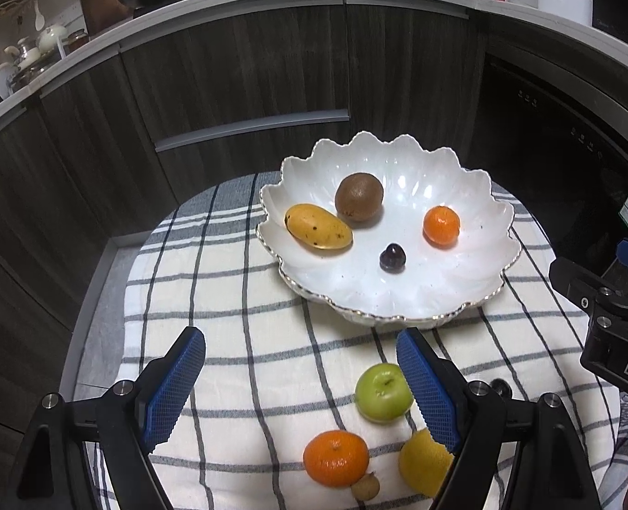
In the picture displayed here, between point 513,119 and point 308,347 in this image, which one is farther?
point 513,119

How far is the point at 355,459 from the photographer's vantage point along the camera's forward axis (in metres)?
0.160

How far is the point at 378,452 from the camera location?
190 mm

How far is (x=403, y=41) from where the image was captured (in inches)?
22.40

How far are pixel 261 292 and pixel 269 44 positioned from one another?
62.2 centimetres

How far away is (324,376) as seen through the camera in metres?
0.240

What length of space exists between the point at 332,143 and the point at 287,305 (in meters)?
0.226

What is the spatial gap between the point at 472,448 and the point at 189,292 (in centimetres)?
31.4

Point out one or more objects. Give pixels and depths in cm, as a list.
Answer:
- green apple (380, 392): 18.8 cm
- mango (317, 226): 29.6 cm
- lemon (422, 463): 14.4 cm
- kiwi (359, 197): 32.0 cm
- dark cherry (391, 257): 28.6 cm
- small brown longan (365, 486): 15.7 cm

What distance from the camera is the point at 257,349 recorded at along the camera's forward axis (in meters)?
0.259

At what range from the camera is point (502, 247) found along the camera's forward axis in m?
0.255

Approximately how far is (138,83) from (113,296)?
0.766 meters

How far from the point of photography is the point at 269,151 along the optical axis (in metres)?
0.799

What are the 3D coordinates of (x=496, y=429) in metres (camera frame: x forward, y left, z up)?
(0.054, -0.049, -0.046)

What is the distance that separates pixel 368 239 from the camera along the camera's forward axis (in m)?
0.333

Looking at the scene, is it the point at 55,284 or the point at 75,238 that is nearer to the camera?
the point at 55,284

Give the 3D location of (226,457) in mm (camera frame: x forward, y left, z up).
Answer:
(188, 72, -172)

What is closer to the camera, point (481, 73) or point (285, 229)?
point (285, 229)
